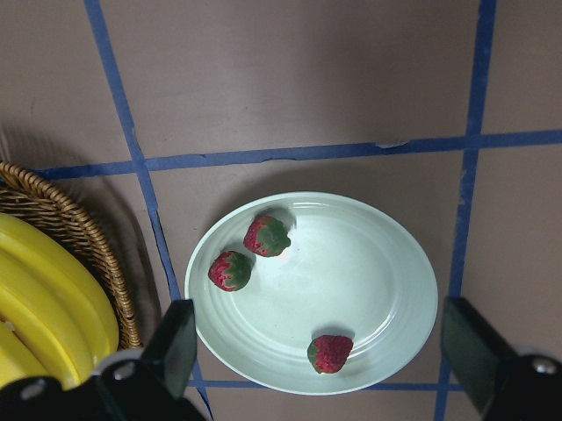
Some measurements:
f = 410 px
Q: Range to the basket at (x=30, y=197)?
A: From the viewpoint of this photo, the basket at (x=30, y=197) is 12.6 inches away.
Q: Give your best guess for how wide the plate at (x=354, y=276) is.
A: To fit around the plate at (x=354, y=276), the fingers should spread 7.6 inches.
Q: Check whether the strawberry at (x=328, y=351) measures more than 0.7 inches from side to side.
A: yes
